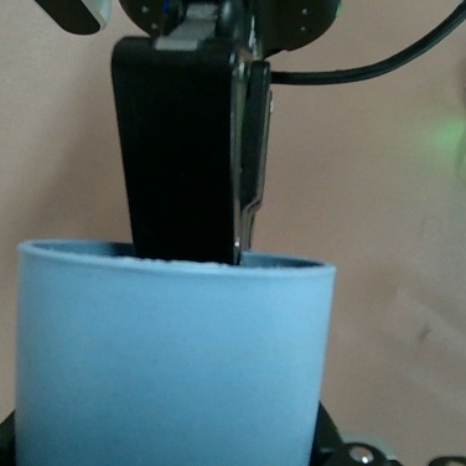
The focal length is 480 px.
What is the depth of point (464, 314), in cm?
67.7
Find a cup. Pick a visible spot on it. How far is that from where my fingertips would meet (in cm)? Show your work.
Where the fingertips would meet: pixel (174, 415), depth ≈ 16.4 cm
Cup: pixel (169, 376), depth ≈ 9.2 cm
Forward = object depth - fingertip depth = 9.2 - 16.4 = -7.2 cm
Right of the fingertips ≈ 0.4 cm
Down from the fingertips ≈ -3.5 cm
Distance = √(forward² + right² + down²) = √((-7.2)² + 0.4² + (-3.5)²) = 8.0 cm
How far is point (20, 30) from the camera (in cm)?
47.3
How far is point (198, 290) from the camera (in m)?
0.09
